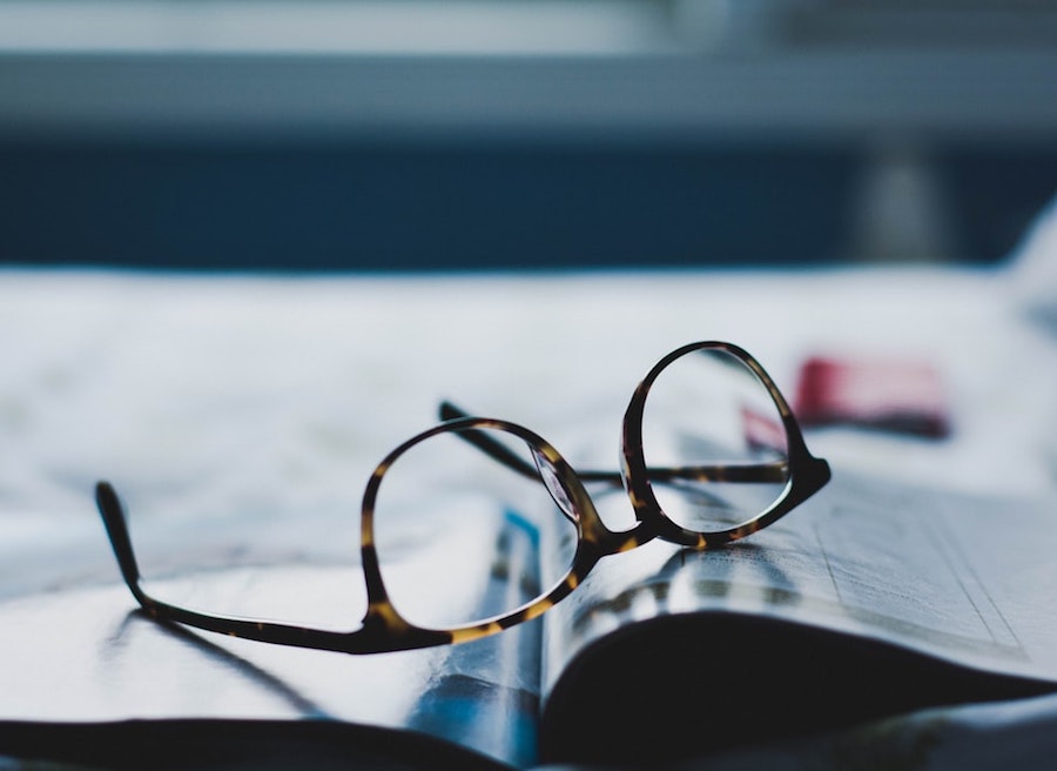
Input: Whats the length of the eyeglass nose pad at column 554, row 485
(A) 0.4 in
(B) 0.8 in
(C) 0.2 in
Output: (B) 0.8 in
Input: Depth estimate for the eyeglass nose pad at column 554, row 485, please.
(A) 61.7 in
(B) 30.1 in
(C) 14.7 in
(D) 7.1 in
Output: (C) 14.7 in
